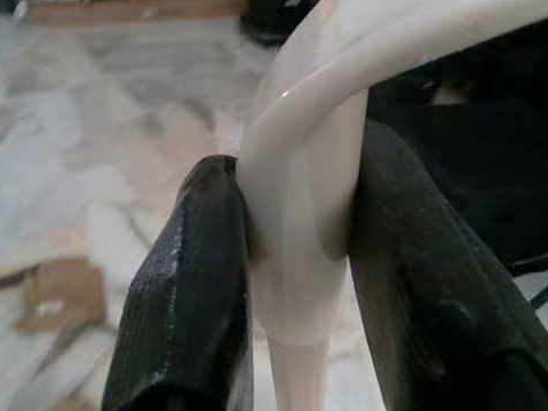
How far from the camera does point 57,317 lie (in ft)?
2.868

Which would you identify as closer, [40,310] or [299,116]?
[299,116]

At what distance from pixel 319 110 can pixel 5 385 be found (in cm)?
95.2

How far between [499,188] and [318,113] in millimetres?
1015

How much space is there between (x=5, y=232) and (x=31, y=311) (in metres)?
0.254

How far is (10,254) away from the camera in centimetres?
99.0

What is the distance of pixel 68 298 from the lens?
910mm

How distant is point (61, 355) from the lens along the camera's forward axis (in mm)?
844

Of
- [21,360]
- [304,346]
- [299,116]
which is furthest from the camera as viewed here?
[21,360]

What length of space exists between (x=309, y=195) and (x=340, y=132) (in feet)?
0.037

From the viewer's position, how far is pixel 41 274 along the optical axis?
93.1 cm

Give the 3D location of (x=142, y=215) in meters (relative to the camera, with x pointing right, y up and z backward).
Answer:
(-0.327, -0.025, -1.127)

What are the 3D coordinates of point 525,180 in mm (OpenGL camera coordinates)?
(529, 55, -1006)

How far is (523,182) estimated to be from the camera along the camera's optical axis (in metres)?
0.998

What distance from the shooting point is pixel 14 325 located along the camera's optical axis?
2.885ft

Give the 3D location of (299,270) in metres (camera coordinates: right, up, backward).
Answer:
(0.005, -0.012, -0.087)

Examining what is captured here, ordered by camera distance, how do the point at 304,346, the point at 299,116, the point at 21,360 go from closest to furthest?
the point at 299,116
the point at 304,346
the point at 21,360

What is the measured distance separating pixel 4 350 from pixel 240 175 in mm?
960

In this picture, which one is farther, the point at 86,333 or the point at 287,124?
the point at 86,333

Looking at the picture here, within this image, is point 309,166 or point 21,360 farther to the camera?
point 21,360

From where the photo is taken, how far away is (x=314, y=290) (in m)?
0.091

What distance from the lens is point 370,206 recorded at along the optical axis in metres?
0.070
